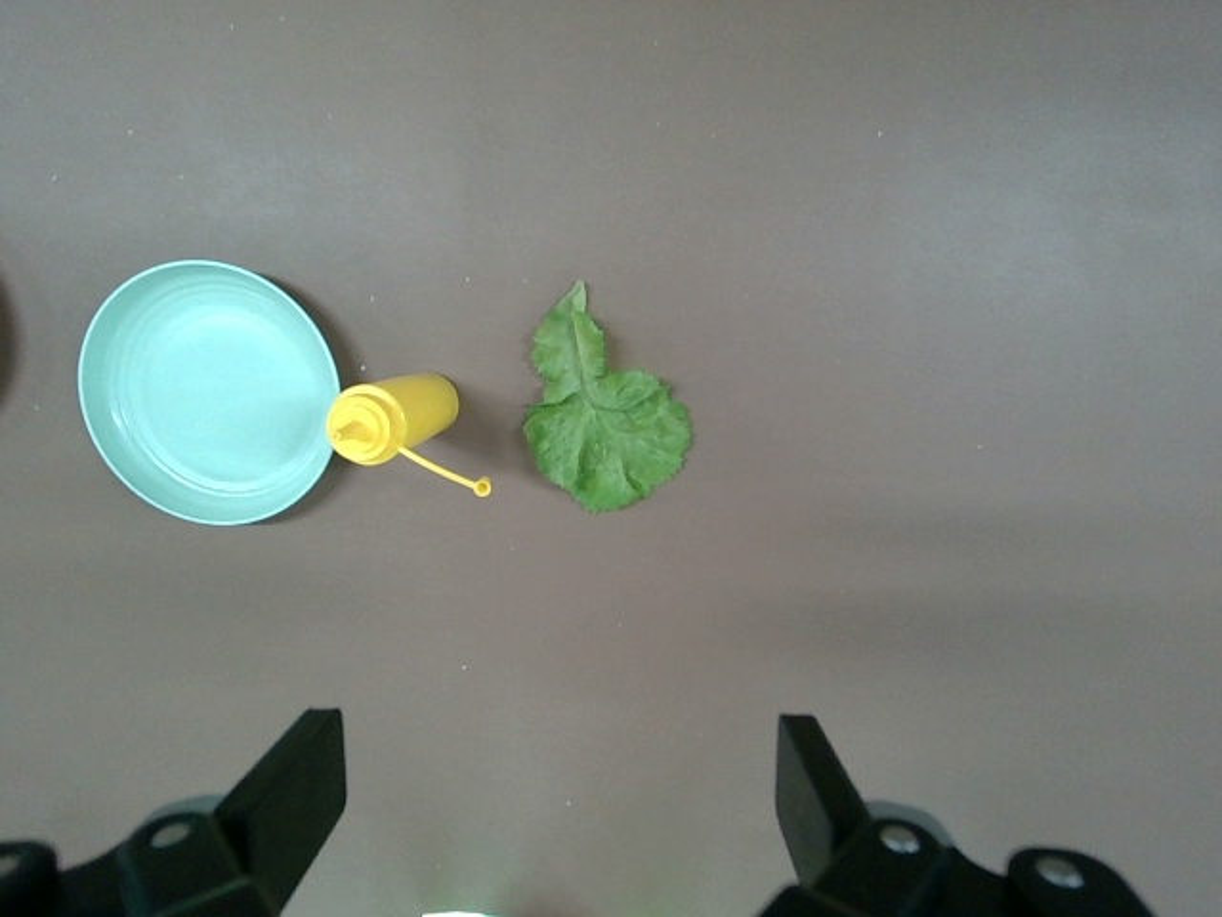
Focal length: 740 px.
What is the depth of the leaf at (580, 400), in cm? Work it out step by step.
Real size ≈ 14.3 cm
Edges: (535, 345), (654, 489)
Size in pixels = √((654 − 535)² + (489 − 345)²) = 187 px
Depth = focal length × real size ÷ size in pixels = 740 × 14.3 ÷ 187 = 56.6 cm
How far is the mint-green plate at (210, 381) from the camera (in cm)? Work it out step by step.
Real size ≈ 19.8 cm
Edges: (191, 519), (222, 263)
Size in pixels = √((222 − 191)² + (519 − 263)²) = 258 px
Depth = focal length × real size ÷ size in pixels = 740 × 19.8 ÷ 258 = 56.8 cm
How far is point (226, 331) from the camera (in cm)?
55.9
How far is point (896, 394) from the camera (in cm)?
56.1
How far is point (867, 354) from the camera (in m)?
0.556
